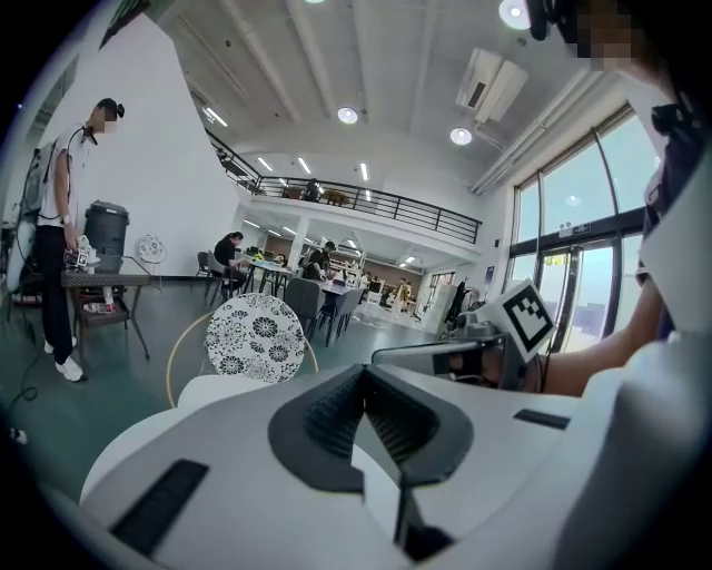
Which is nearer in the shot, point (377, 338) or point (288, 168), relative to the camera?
point (377, 338)

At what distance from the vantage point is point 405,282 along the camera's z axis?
18.513ft

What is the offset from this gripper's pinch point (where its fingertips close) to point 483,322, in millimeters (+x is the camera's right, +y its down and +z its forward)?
(126, -13, 44)

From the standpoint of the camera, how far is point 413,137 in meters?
3.730

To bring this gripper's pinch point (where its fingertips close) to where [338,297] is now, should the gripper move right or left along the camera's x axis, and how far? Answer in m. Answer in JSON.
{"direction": "left", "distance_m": 0.258}

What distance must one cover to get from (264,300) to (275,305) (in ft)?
0.171

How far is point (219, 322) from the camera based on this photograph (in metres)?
0.535

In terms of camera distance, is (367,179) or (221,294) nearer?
(221,294)

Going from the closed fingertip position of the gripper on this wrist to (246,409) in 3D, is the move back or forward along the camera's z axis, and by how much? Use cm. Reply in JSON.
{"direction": "back", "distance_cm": 5.6}

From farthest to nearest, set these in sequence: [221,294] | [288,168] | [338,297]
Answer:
[288,168] → [221,294] → [338,297]

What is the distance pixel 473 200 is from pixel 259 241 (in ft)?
26.254

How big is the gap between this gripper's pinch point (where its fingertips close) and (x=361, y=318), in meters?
3.881

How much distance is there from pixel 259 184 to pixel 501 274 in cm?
778.9

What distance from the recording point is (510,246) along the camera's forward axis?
3.226 m

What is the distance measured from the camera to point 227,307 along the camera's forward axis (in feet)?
1.840

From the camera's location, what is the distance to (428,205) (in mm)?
4310

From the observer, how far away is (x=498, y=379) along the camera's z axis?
0.116 meters

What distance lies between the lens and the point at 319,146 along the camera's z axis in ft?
14.083

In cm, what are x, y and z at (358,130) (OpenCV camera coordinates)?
(0.4, -448.2, 387.2)

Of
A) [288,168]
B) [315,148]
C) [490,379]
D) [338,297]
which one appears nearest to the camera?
[490,379]

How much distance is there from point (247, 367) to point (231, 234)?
255.3 cm

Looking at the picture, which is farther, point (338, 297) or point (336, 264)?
point (336, 264)

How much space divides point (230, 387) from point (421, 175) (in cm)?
576.0

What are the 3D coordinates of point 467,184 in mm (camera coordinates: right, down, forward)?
(3342, -3087, 4165)

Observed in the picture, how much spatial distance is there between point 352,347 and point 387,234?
3.224 metres

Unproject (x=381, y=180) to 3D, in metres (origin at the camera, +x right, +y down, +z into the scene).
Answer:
(0.685, -3.186, 4.645)

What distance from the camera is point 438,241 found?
4329 mm
